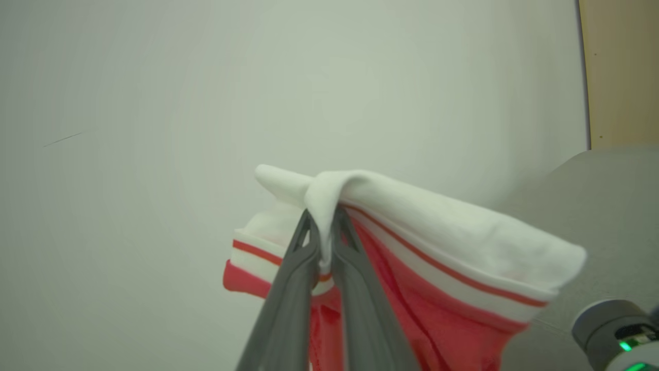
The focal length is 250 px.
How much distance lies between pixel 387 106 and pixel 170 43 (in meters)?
0.560

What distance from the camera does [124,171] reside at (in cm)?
54.0

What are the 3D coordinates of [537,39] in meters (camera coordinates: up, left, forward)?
(0.595, -0.788, 0.907)

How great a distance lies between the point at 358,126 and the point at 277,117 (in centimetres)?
23.7

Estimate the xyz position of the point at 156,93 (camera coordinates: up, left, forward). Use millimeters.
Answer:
(234, 394, 553)

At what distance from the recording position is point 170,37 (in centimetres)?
54.9

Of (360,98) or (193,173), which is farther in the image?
(360,98)

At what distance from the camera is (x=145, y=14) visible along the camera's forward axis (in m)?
0.519

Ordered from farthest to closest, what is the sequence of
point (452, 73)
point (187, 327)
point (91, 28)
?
point (452, 73) > point (187, 327) > point (91, 28)

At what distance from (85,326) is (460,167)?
1.078 meters

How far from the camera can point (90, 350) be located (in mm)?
527

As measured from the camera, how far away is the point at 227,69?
0.606m

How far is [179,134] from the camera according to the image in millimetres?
580

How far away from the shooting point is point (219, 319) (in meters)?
0.645

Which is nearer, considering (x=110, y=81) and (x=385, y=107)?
(x=110, y=81)

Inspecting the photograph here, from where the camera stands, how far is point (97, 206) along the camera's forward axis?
0.523 meters

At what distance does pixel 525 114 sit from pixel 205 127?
3.494 feet

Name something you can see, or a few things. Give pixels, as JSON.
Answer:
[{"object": "clothing", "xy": [437, 241]}]
